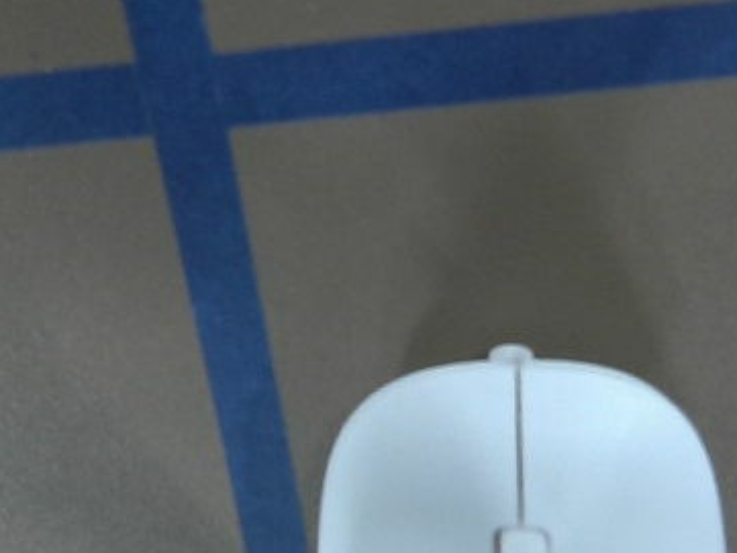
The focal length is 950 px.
camera depth of the surface at (409,496)	130 mm
lens-to-white mouse near (513,537) distance	128 mm
range the white mouse near (513,537) to the surface at (305,337)	41 mm
the surface at (133,76) distance from viewpoint	127 mm
depth to the surface at (207,43)	124 mm
